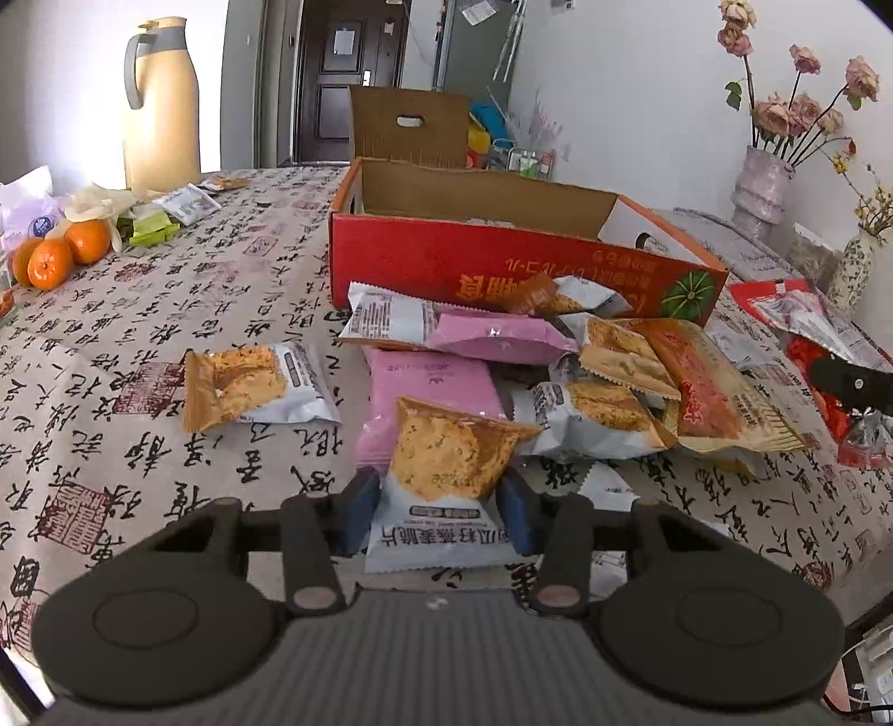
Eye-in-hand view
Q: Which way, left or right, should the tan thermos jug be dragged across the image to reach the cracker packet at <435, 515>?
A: right
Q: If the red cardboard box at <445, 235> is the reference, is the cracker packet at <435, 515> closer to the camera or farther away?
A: closer
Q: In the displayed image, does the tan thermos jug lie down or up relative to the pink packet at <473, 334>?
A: up
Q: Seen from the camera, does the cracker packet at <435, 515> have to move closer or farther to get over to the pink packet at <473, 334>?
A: farther
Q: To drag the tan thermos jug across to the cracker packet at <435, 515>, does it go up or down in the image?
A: down
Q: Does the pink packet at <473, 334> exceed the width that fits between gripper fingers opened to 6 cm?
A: no
